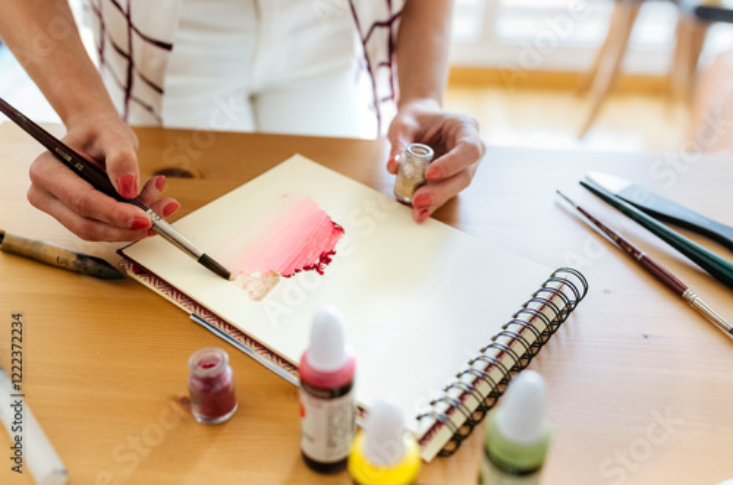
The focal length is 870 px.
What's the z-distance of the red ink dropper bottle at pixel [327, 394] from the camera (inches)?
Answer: about 14.8 inches
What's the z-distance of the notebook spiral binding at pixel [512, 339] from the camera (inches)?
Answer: about 17.8 inches
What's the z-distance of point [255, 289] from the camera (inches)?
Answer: about 18.9 inches
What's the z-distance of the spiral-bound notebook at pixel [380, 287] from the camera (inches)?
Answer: about 19.0 inches
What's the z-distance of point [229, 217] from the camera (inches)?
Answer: about 21.0 inches
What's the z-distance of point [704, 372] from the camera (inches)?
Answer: about 18.1 inches
